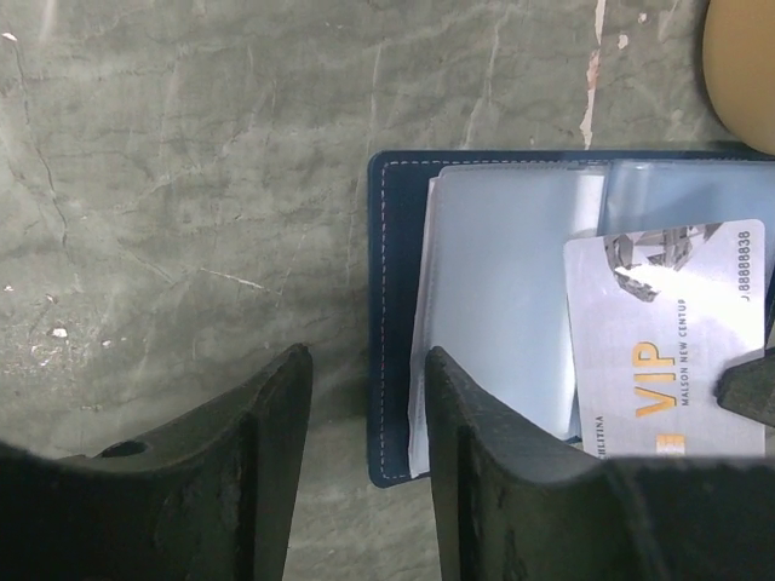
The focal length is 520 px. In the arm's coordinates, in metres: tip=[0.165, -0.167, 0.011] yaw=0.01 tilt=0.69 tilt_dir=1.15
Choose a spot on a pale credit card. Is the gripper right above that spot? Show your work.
Pale credit card: pixel (665, 285)
Spot straight below the gripper: (358, 345)
Gap right in the image: about 0.094 m
Gap up in the image: about 0.016 m
Image right, in the arm's axes = (cos(yaw), sin(yaw)) = (cos(0.01), sin(0.01)) = (1.000, 0.010)
Image up, in the arm's axes = (-sin(yaw), cos(yaw)) = (-0.010, 1.000)
Move = gap right * image right + gap up * image up = 0.094 * (1.000, 0.010) + 0.016 * (-0.010, 1.000) = (0.094, 0.017) m
New position = tip + move = (0.165, -0.167) + (0.094, 0.017) = (0.259, -0.150) m
Distance to move = sqrt(0.094^2 + 0.017^2) = 0.096 m
Lined up (within 0.02 m)? 0.096 >= 0.02, so no
